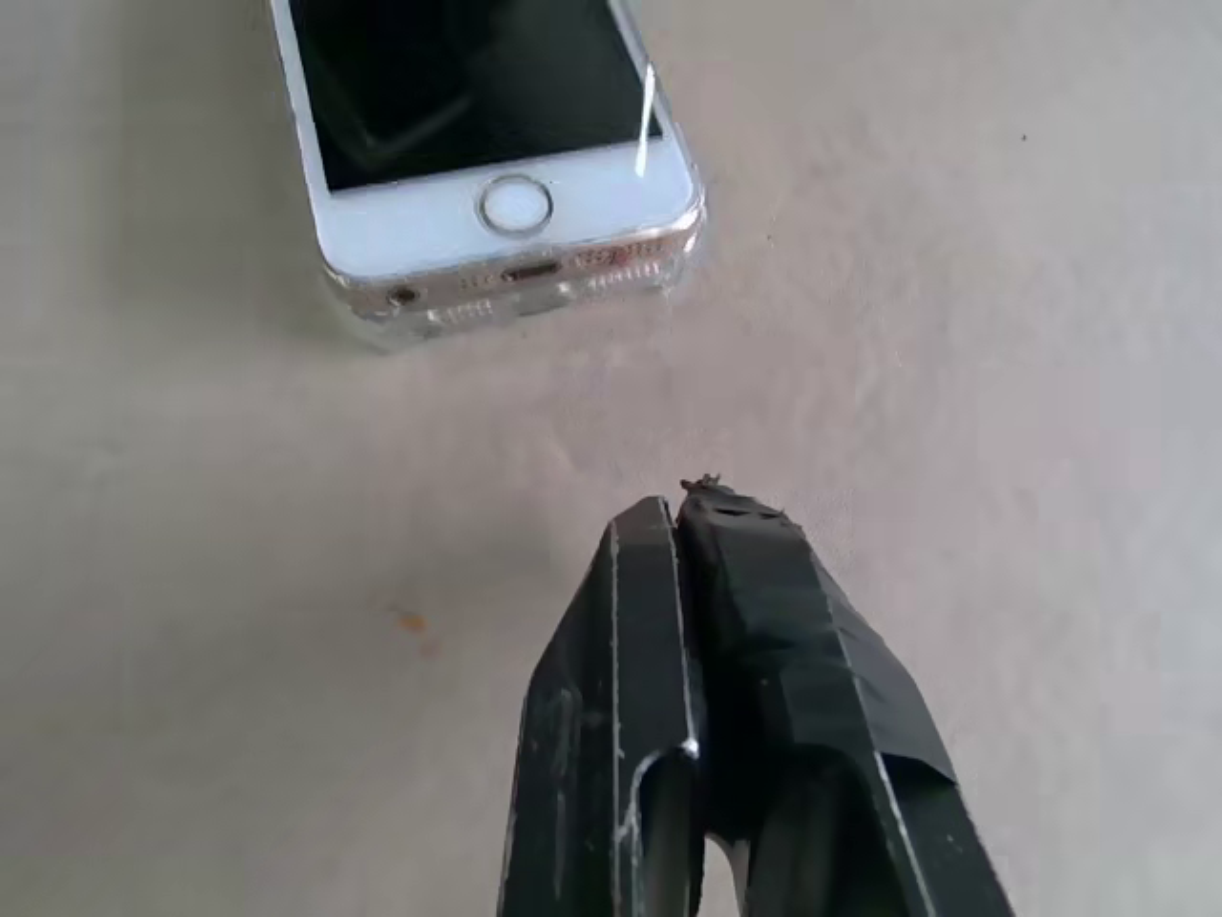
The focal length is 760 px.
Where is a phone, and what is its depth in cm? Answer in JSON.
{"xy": [499, 167], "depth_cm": 11.9}
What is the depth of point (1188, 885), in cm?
11.1
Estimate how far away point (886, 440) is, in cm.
13.1
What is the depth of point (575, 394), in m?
0.126
